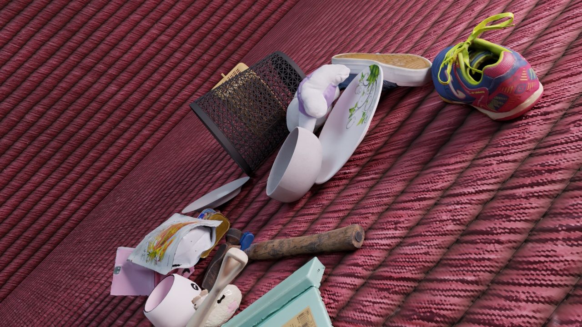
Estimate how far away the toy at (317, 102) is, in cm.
84.2
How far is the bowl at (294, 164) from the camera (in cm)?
73.3
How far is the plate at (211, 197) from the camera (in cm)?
96.4
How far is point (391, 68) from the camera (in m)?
0.75
